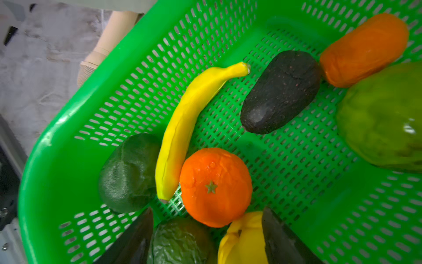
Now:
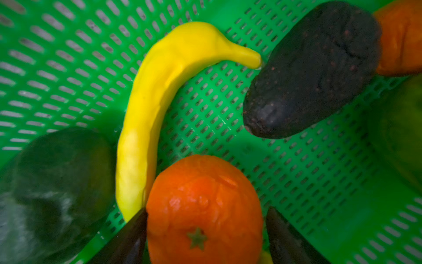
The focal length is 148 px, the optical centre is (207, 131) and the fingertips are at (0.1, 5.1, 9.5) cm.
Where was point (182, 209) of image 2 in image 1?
[201, 171]
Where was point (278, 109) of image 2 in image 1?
[257, 112]
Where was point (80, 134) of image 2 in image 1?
[148, 136]
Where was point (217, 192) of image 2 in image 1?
[220, 160]
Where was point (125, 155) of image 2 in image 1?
[165, 141]
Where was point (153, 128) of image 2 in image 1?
[181, 128]
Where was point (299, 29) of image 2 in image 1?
[267, 67]
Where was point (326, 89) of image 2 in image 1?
[283, 98]
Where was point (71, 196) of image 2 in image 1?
[145, 165]
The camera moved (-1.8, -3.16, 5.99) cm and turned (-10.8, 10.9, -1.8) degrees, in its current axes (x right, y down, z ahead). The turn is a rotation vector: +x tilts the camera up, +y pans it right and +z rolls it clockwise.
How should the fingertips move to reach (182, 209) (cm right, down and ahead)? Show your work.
Match in image 1: (201, 171)
Lens distortion: small
With the camera's turn undone = (201, 171) rotated by (10.8, -10.9, 1.8) degrees = (172, 142)
Disparity in y = 142 - 209 = -67 px
Pixels from centre = 142 - 131 = 11 px
Depth = (focal length × move down - pixels from centre × move ahead) / disparity = (148 × (-3.16) - 11 × 5.99) / (-67) = (-467.68 - 65.89) / (-67) = -533.57 / (-67) = 8.0 cm
Right of the camera ≈ -1.4 cm
Down from the camera ≈ 3.9 cm
Offset = (right, down, depth) - fingertips = (-1.4, 3.9, 8.0) - (0.1, 5.1, 9.5) = (-1.5, -1.2, -1.5) cm
Would the fingertips close on that exact spot? maybe
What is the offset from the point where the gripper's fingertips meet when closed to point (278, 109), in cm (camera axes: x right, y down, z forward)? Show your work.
Match in image 1: (257, 112)
Lens distortion: small
With the camera's turn undone = (257, 112) rotated by (10.8, -10.9, 1.8) degrees = (230, 85)
Disparity in x = 230 - 278 = -48 px
Pixels from centre = 230 - 207 = 23 px
Depth = (focal length × move right - pixels from centre × move ahead) / disparity = (148 × (-1.8) - 23 × 5.99) / (-48) = (-266.4 - 137.77) / (-48) = -404.17 / (-48) = 8.4 cm
Right of the camera ≈ 4.0 cm
Down from the camera ≈ -1.1 cm
Offset = (right, down, depth) - fingertips = (4.0, -1.1, 8.4) - (0.1, 5.1, 9.5) = (3.9, -6.2, -1.1) cm
Would the fingertips close on that exact spot? no
